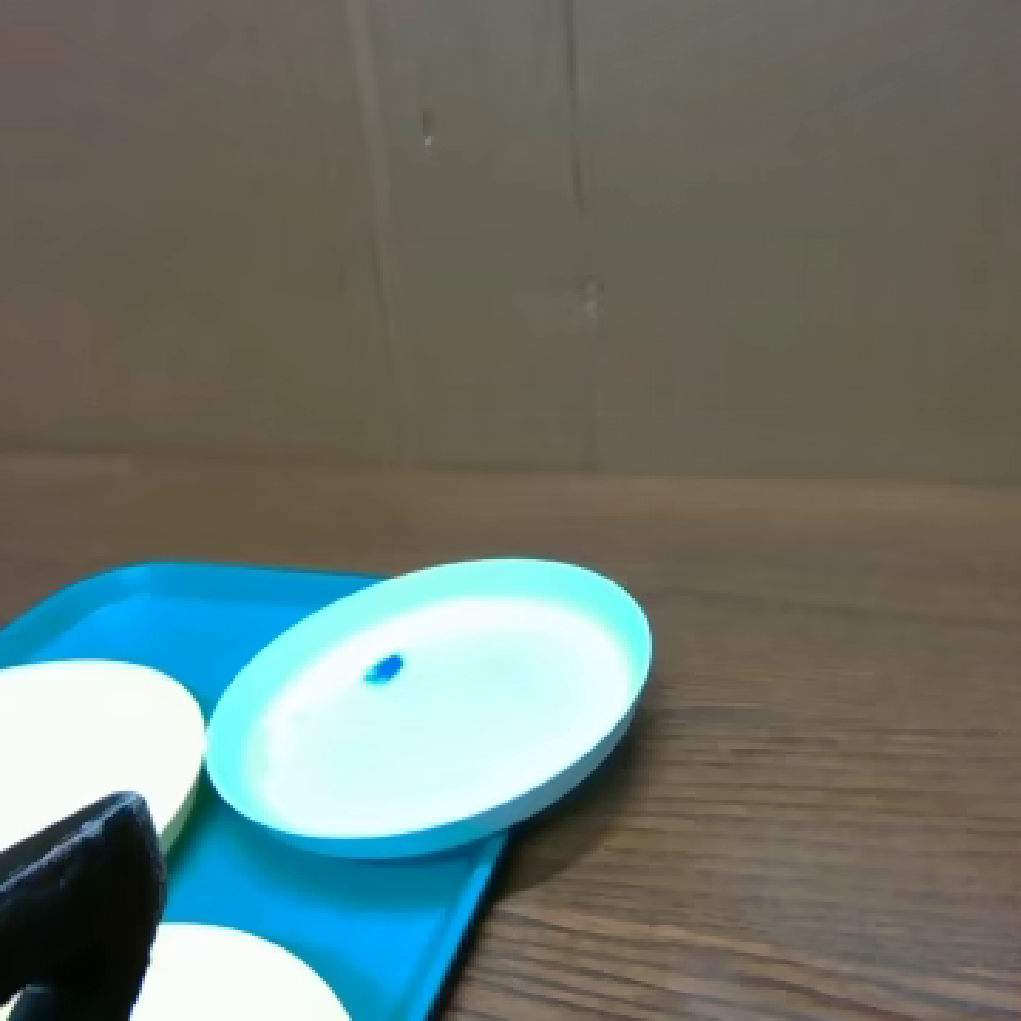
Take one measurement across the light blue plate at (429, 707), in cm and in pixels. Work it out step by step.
Physical span: about 17.9 cm
Edges: (213, 784), (651, 638)
Apparent span = sqrt((651 - 213)^2 + (784 - 638)^2) = 462 px
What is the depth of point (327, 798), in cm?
35.4
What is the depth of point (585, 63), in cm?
54.5
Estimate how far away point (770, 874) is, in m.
0.317
